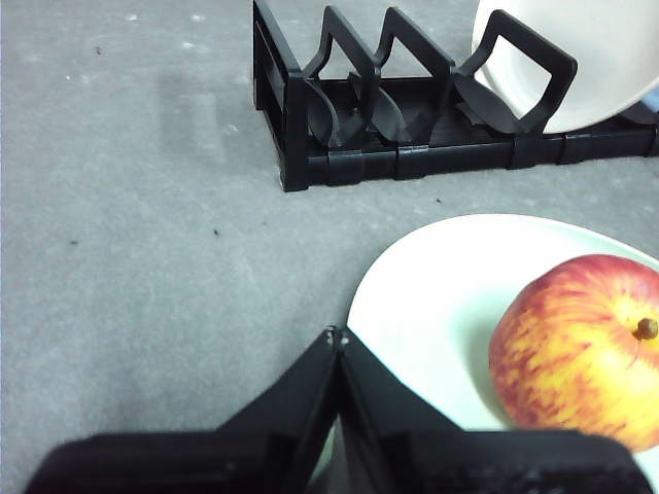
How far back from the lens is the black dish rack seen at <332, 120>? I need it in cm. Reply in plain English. The distance between the camera and the black dish rack seen at <332, 120> comes out to 32.0 cm.
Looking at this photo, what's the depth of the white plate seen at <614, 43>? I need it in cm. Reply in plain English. The white plate seen at <614, 43> appears at a camera distance of 32.7 cm.
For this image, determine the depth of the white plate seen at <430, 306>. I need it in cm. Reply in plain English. By my estimate, the white plate seen at <430, 306> is 23.9 cm from the camera.
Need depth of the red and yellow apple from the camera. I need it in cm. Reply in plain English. In camera coordinates, the red and yellow apple has a depth of 15.8 cm.
